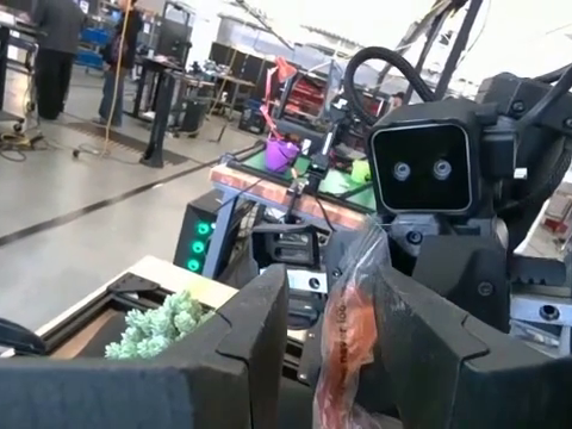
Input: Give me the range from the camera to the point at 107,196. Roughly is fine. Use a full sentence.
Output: From the lens, the point at 107,196 is about 318 cm away.
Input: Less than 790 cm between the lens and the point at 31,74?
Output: yes
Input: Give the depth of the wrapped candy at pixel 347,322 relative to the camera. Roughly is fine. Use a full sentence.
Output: The distance between the lens and the wrapped candy at pixel 347,322 is 11 cm.
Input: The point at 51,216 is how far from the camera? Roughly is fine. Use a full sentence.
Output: The point at 51,216 is at a depth of 263 cm.
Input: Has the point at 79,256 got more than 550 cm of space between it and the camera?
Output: no
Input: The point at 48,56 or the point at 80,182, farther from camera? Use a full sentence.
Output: Of the point at 48,56 and the point at 80,182, the one sitting further away is the point at 48,56.
